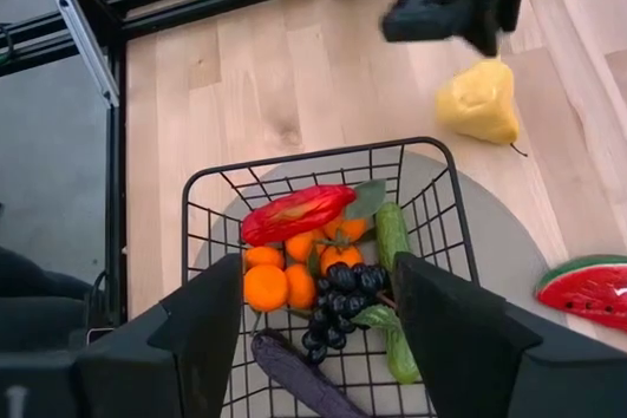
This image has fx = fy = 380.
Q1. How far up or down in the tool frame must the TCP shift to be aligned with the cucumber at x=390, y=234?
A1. down: 0.102 m

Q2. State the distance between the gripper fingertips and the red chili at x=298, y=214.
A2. ~0.246 m

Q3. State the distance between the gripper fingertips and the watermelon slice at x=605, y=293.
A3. ~0.364 m

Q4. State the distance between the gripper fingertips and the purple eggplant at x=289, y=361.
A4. ~0.292 m

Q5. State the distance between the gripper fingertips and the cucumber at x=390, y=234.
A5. ~0.283 m

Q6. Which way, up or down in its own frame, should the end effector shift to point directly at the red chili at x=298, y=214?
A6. down

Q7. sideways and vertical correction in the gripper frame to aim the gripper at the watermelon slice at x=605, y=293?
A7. right: 0.281 m, down: 0.134 m

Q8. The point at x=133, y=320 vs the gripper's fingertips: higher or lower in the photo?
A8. lower

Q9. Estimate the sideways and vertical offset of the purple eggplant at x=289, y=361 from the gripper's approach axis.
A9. right: 0.002 m, down: 0.218 m

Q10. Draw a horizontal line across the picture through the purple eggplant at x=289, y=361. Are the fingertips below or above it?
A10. above

